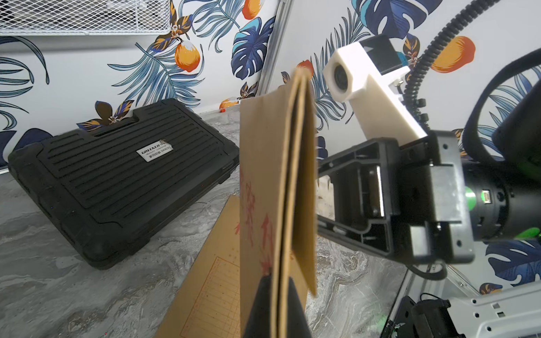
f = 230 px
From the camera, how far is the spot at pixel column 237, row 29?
~68.7 cm
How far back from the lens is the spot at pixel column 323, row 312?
~48.2 cm
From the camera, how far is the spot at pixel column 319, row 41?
~70.5 cm
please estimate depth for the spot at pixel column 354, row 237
~14.3 cm
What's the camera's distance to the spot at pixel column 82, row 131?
~49.8 cm
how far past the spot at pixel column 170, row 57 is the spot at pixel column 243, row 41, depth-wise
~13.1 cm
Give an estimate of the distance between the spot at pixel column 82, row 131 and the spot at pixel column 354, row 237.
~57.9 cm
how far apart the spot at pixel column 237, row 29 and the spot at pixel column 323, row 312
~72.8 cm
